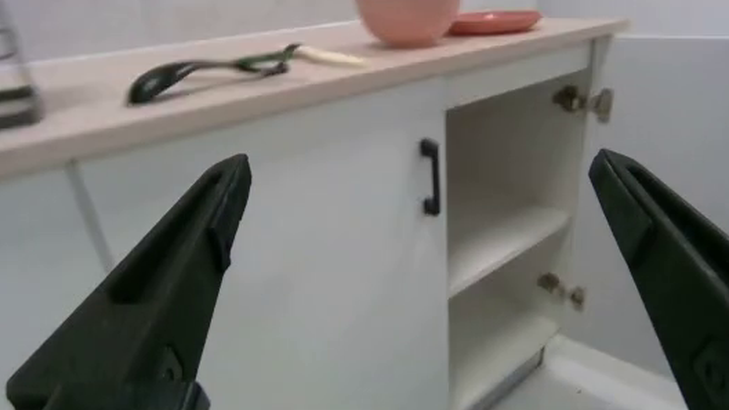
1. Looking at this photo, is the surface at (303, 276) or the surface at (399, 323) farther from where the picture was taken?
surface at (399, 323)
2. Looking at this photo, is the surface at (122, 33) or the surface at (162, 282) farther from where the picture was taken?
surface at (122, 33)
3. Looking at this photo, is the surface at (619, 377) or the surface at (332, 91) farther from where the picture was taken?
surface at (619, 377)
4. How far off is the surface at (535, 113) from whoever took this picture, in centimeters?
88.2
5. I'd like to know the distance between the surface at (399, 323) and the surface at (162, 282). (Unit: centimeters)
57.1
